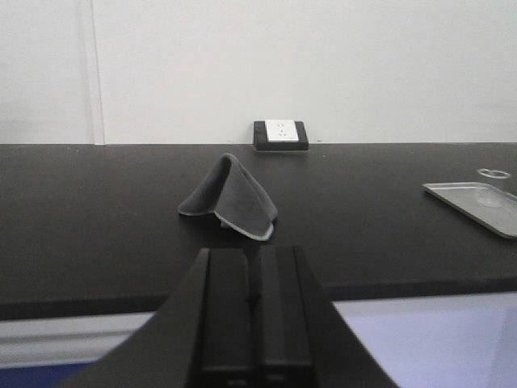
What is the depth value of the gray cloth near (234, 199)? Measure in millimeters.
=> It's 590mm away.
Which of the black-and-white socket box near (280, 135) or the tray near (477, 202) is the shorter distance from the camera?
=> Closer: the tray
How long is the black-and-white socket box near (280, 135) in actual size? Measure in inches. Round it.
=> Looks like 6in.
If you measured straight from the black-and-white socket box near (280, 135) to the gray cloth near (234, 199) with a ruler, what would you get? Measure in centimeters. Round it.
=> It's about 54cm.
